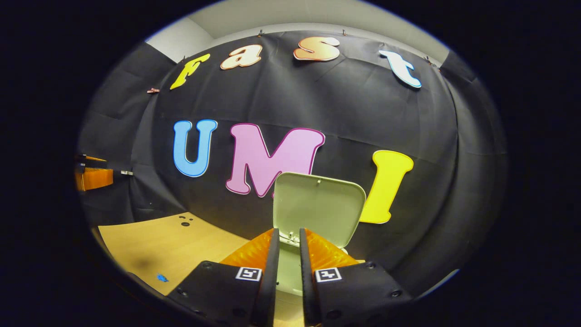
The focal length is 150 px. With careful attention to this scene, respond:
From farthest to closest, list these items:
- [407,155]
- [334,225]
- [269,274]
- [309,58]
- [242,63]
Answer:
1. [242,63]
2. [309,58]
3. [407,155]
4. [334,225]
5. [269,274]

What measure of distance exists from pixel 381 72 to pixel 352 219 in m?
0.60

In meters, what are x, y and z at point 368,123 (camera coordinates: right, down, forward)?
(0.250, -0.164, 0.406)

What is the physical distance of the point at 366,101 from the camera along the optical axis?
399 mm

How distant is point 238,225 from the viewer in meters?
0.61

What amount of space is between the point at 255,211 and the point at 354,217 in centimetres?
41.5

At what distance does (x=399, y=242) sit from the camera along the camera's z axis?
420 mm

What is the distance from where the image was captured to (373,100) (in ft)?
1.28

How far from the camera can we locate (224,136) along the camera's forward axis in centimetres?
53.4

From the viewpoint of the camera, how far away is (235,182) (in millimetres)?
549

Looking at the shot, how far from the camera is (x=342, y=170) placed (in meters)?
0.44

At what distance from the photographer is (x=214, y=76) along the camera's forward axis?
1.667 feet

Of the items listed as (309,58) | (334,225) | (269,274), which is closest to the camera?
(269,274)

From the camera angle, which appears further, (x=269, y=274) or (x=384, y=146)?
(x=384, y=146)

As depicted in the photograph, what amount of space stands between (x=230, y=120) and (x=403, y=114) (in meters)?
0.66

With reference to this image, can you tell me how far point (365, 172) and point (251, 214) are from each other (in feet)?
1.56

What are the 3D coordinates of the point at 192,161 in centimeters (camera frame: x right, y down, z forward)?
(-46.9, -3.6, 57.5)

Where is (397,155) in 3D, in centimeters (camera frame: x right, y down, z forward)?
(34.8, -4.7, 38.1)

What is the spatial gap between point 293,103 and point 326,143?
7.75 inches

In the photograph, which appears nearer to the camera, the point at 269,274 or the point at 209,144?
the point at 269,274

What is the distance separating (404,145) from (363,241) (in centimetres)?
44.1

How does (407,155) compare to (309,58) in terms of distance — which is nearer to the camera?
(407,155)

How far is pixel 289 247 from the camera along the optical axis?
13.26 inches
